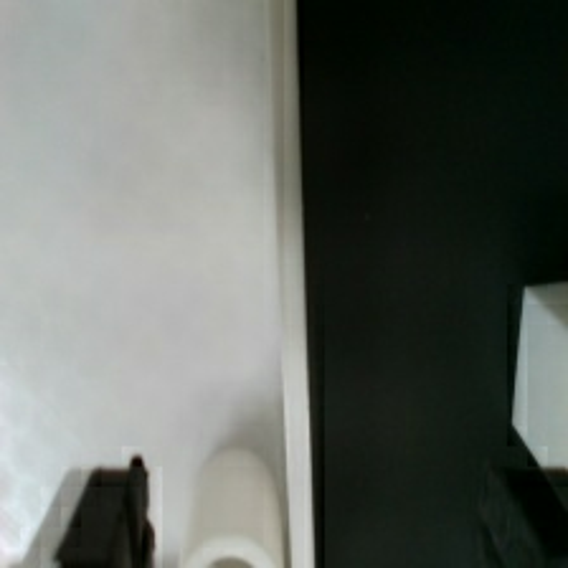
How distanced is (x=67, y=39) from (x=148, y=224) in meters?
0.035

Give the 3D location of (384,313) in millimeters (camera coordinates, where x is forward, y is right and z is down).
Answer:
(135, 33, 6)

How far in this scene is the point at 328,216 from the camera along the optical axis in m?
0.127

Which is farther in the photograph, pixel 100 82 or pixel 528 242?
pixel 528 242

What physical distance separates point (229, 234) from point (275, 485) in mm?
51

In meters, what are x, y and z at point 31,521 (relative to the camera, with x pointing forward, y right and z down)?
(0.137, -0.087, 0.046)

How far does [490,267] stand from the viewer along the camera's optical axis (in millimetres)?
135

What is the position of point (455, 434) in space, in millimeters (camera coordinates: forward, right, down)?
(147, 61, 32)

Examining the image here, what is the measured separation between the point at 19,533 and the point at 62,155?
0.077 metres

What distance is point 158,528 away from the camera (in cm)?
14.2

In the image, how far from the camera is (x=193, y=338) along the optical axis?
0.426 ft

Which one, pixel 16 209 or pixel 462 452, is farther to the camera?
pixel 462 452

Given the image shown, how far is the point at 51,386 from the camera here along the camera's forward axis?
0.422 feet

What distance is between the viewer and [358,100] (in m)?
0.121

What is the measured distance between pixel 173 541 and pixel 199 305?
2.04 inches

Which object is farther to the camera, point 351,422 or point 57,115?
point 351,422

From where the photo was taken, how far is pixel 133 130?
11.6cm

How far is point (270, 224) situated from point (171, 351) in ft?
0.131

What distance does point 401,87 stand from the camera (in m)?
0.122

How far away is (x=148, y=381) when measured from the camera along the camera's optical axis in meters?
0.131

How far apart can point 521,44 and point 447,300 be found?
4.9cm
